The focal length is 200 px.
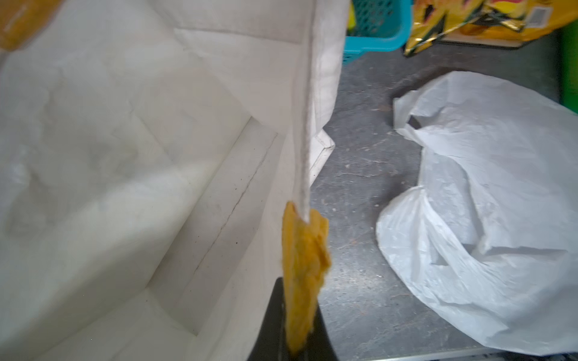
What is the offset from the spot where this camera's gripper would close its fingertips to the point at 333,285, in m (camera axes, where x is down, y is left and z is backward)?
(0.109, -0.064, -0.216)

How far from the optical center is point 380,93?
335 millimetres

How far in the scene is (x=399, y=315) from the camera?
1.057 ft

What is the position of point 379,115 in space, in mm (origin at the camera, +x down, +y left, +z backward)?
(-91, -143, -333)

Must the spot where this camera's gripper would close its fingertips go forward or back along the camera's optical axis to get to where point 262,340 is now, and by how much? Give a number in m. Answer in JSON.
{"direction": "back", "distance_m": 0.028}

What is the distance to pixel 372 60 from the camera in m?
0.335

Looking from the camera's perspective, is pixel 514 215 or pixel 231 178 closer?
pixel 231 178

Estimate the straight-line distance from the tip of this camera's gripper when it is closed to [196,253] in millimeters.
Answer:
233

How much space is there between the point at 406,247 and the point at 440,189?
4.53 inches

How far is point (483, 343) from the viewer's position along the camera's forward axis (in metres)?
0.337

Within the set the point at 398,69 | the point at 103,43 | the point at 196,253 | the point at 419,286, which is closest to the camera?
the point at 103,43

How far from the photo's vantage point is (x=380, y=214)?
0.302 metres

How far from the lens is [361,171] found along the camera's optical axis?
32.4 centimetres

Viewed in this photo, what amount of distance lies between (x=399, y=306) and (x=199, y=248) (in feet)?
1.048

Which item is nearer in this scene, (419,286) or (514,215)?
(419,286)

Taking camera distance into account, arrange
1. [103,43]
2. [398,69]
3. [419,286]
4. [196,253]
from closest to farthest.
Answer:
[103,43], [196,253], [419,286], [398,69]

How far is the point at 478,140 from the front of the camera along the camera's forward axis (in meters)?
0.334

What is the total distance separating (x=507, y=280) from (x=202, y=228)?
0.515m

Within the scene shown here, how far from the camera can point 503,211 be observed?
0.355 metres

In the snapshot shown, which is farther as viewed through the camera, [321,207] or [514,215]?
[514,215]

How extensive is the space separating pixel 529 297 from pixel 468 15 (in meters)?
0.450

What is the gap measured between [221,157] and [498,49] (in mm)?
524

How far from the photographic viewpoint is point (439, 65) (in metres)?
0.352

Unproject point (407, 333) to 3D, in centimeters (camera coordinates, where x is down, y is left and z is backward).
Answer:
(23.8, -18.3, -32.3)

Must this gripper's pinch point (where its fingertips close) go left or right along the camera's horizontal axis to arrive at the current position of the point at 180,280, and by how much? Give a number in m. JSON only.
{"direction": "left", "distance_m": 0.153}

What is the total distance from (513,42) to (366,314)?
501 millimetres

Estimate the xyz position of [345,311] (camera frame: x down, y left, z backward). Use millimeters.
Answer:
(197, -81, -310)
